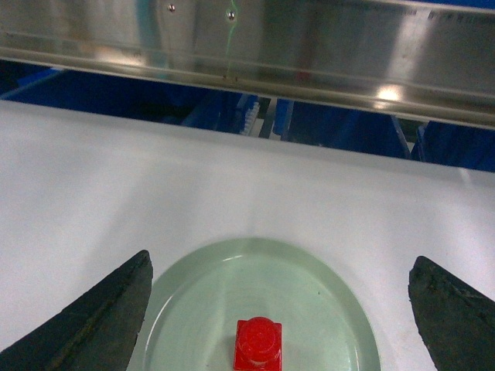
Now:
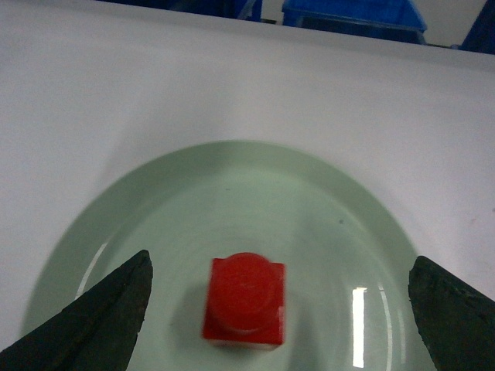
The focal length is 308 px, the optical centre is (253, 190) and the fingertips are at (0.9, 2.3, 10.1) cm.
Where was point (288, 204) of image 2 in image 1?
[284, 280]
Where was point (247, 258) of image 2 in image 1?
[260, 320]
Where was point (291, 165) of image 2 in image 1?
[285, 253]
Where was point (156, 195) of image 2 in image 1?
[196, 273]
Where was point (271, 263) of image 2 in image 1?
[273, 323]
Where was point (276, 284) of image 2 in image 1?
[277, 335]
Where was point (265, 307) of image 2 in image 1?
[271, 349]
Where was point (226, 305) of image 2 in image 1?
[249, 347]
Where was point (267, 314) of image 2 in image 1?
[272, 353]
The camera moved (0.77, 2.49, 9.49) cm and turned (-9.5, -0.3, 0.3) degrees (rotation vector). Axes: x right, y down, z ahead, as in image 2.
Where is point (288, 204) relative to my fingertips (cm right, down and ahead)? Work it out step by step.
Same point in image 1: (284, 280)
Lens distortion: small
Without the rotation = (284, 280) rotated by (9.5, 0.3, -0.3) degrees = (285, 227)
Shift in y = 227 − 204 = 23 px
Pixels from centre = 227 − 190 = 37 px
Depth = (focal length × move down − pixels from centre × move ahead) / shift = (308 × 2.49 − 37 × 9.49) / 23 = (766.92 − 351.13) / 23 = 415.79 / 23 = 18.1 cm
Right of the camera = (x − centre x) × depth / focal length = (288 − 253) × 18.1 / 308 = 2.1 cm
Down from the camera = (y − centre y) × depth / focal length = (204 − 190) × 18.1 / 308 = 0.8 cm
From the fingertips = (right, down, depth) − fingertips = (2.1, 0.8, 18.1) − (0.9, 2.3, 10.1) = (1.2, -1.5, 8.0) cm
Between the fingers? no
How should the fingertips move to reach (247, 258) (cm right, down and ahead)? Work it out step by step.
Same point in image 1: (260, 320)
Lens distortion: small
Without the rotation = (260, 320) rotated by (9.5, 0.3, -0.3) degrees = (262, 263)
Shift in x = 262 − 247 = 15 px
Pixels from centre = 262 − 253 = 9 px
Depth = (focal length × move right − pixels from centre × move ahead) / shift = (308 × 0.77 − 9 × 9.49) / 15 = (237.16 − 85.41) / 15 = 151.75 / 15 = 10.1 cm
Right of the camera = (x − centre x) × depth / focal length = (247 − 253) × 10.1 / 308 = -0.2 cm
Down from the camera = (y − centre y) × depth / focal length = (258 − 190) × 10.1 / 308 = 2.2 cm
From the fingertips = (right, down, depth) − fingertips = (-0.2, 2.2, 10.1) − (0.9, 2.3, 10.1) = (-1.1, -0.1, 0.0) cm
Between the fingers? yes
